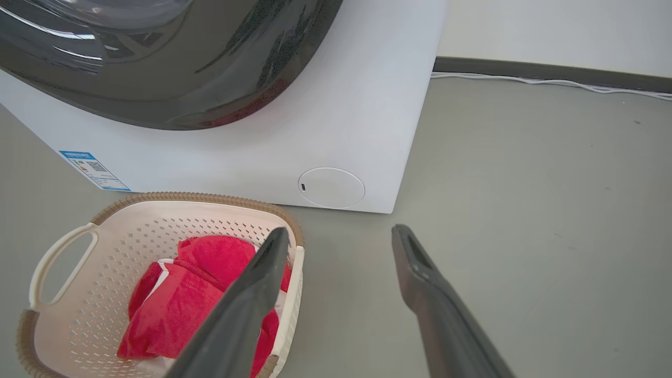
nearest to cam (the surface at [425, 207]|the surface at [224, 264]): The surface at [224, 264].
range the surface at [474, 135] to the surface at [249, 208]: 52.0 centimeters.
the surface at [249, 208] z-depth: 35.1 centimeters.
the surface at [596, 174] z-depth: 51.0 centimeters.
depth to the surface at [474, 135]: 58.9 centimeters.
